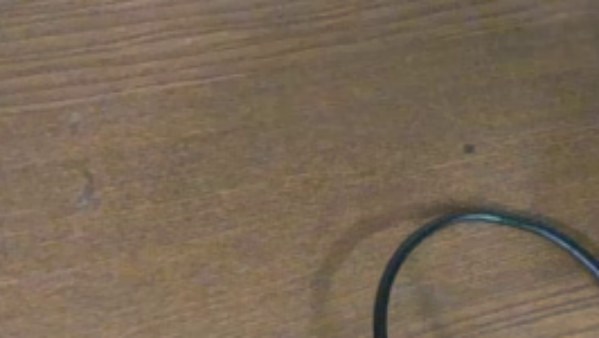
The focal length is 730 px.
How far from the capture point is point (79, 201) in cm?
34.2

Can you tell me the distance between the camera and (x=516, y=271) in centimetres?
32.7

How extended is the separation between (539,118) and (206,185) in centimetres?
16.1

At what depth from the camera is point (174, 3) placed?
0.367 m

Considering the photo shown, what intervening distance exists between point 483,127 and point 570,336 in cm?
10.7

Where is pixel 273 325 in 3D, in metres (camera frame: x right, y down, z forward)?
(-0.011, 0.070, 0.324)

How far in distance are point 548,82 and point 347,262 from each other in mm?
133

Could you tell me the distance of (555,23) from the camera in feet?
1.184

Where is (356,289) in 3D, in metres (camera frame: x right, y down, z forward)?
(0.026, 0.055, 0.327)

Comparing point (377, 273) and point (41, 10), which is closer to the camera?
point (377, 273)

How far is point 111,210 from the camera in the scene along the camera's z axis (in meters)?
0.340

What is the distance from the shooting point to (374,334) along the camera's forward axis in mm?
319

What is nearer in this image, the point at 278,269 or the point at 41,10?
the point at 278,269

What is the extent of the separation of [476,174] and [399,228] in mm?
45

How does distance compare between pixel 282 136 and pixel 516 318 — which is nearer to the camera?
pixel 516 318

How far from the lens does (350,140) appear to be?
1.137ft

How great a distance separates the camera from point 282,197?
340mm

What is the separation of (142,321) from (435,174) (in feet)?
0.485

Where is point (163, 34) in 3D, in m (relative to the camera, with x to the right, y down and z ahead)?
(-0.062, -0.061, 0.363)

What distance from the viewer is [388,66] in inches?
14.03

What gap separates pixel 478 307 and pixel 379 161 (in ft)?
0.269
